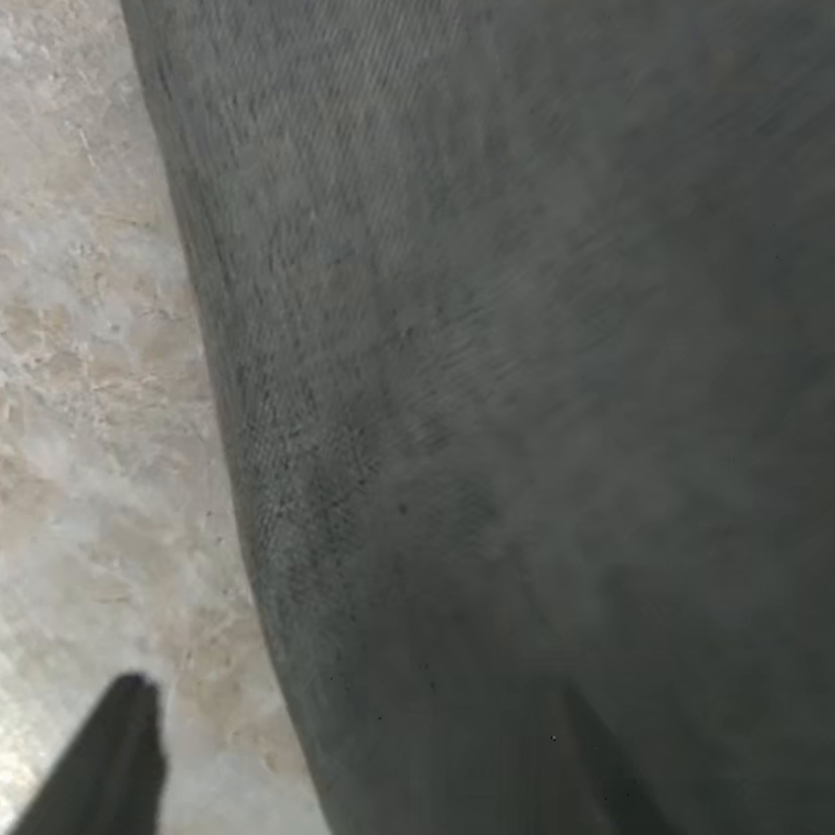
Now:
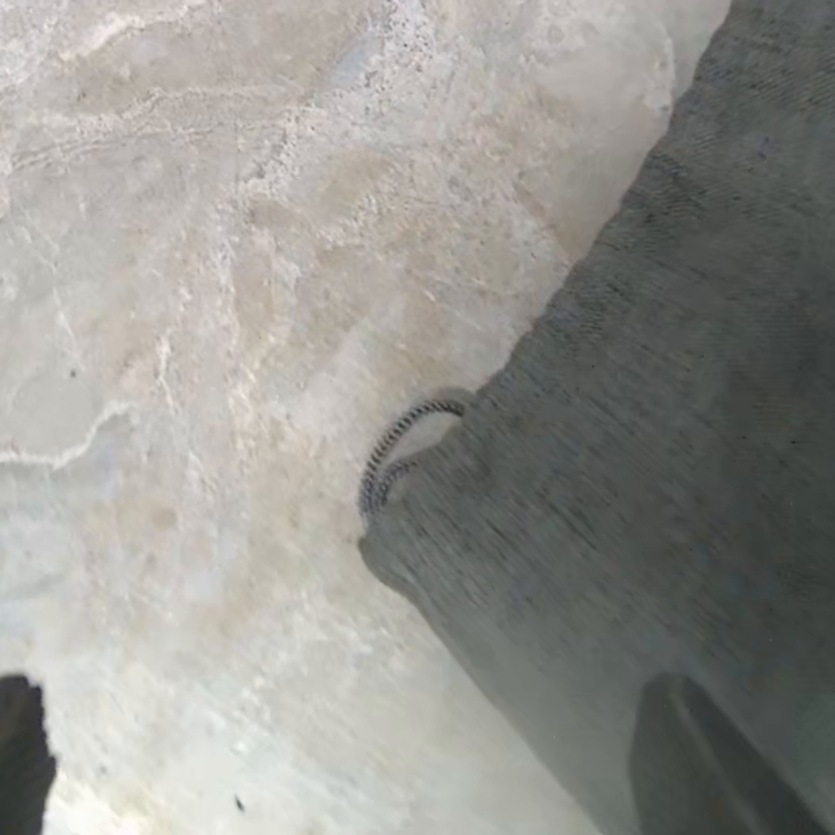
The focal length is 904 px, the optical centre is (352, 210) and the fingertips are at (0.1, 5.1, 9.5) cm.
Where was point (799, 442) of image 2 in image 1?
[631, 7]
